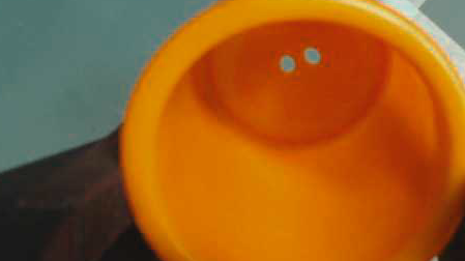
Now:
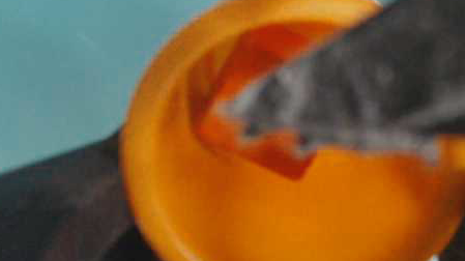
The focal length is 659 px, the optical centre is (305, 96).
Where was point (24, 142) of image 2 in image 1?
[140, 59]
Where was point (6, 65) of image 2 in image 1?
out of view
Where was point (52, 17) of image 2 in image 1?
out of view
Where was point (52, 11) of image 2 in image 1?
out of view
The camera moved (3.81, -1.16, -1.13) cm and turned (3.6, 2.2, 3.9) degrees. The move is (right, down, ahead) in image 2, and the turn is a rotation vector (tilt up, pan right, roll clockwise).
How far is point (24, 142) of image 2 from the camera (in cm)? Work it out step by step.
In image 1: (140, 59)
Lens distortion: small
Without the rotation = (140, 59) rotated by (-3.6, -2.2, -3.9) degrees = (112, 113)
Disparity in x = 112 - 24 = 88 px
Pixels from centre = 112 - 305 = -193 px
Depth = (focal length · move right - pixels from centre · move ahead) / disparity = (659 · 3.81 - (-193) · (-1.13)) / 88 = (2510.79 - 218.09) / 88 = 2292.7 / 88 = 26.1 cm
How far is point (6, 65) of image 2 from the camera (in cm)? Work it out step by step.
In image 1: out of view, so can't triangulate
Depth ≈ 25.2 cm
